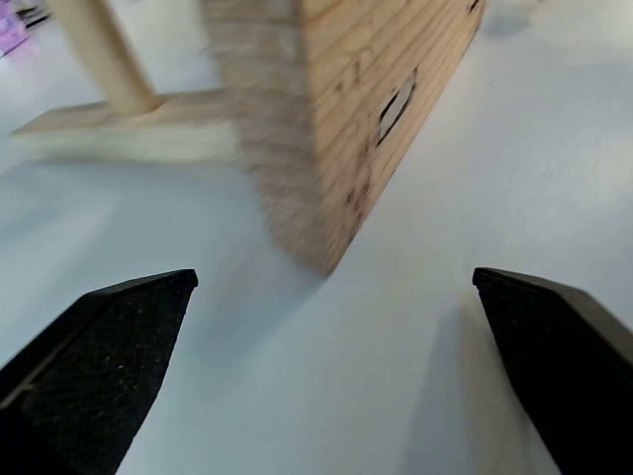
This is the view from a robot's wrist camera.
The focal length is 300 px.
does the point at [334, 237] exceed 5.3 centimeters in distance from the camera
True or false?
Answer:
True
How far is the point at [337, 341] from where the picture was taken? Tell me briefly.
Answer:
Roughly 9.9 centimeters.
How far into the scene is the point at [379, 139], counting from the camera? Tell me briefly.
Answer:
Looks like 11.1 centimeters.
Estimate depth: the point at [530, 236]. Tell me briefly.
Answer:
11.4 centimeters, roughly.
Please estimate how far the point at [530, 236] lies from the point at [337, 341]. Tell me briefly.
Answer:
Just about 8.3 centimeters.
The point at [87, 297] — depth? Tell me briefly.
Answer:
I'd estimate 6.6 centimeters.
Distance from camera to the point at [431, 183]: does it exceed 10 centimeters? True or false?
Answer:
True
what depth is the point at [495, 210] at
Tell me briefly.
Answer:
12.4 centimeters or so.
